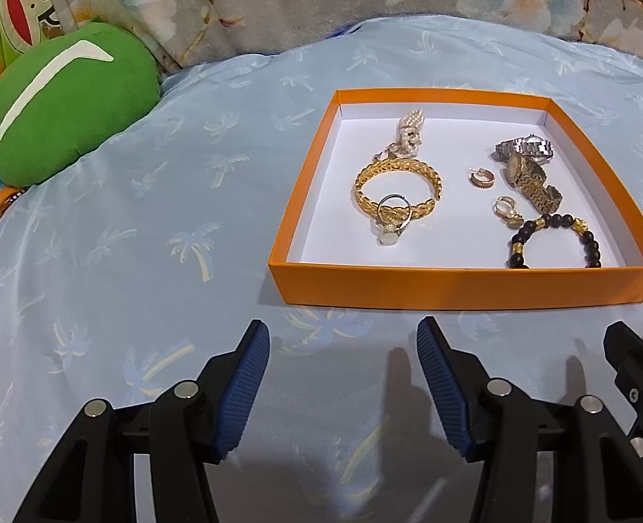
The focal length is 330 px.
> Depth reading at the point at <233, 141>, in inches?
11.7 inches
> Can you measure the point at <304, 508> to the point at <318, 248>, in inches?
5.3 inches
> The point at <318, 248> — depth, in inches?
7.4 inches
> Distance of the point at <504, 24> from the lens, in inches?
13.2 inches
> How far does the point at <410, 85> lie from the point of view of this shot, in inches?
12.6 inches
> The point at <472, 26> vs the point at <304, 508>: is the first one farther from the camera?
Yes
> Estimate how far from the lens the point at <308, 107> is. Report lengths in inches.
12.4 inches
